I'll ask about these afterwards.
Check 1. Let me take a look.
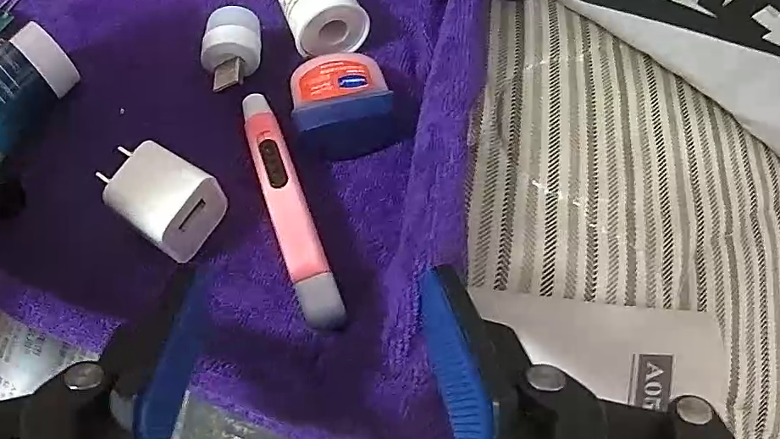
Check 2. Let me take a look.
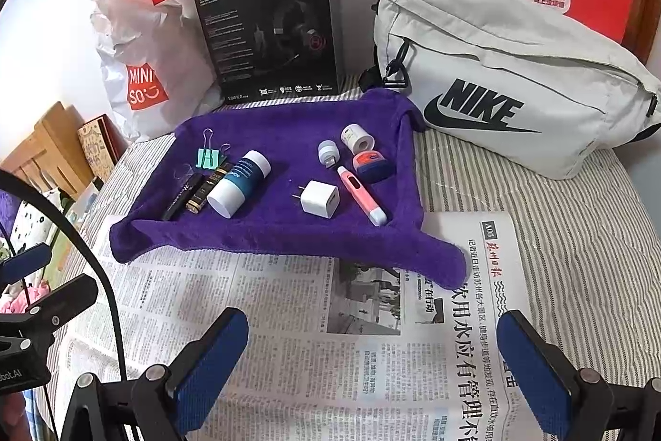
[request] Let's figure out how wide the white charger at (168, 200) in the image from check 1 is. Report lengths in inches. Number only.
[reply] 1.5
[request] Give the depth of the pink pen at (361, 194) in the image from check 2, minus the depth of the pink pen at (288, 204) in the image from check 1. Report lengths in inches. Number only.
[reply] 5.0
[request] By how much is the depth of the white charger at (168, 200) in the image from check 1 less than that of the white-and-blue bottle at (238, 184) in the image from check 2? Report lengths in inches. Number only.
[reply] 5.1
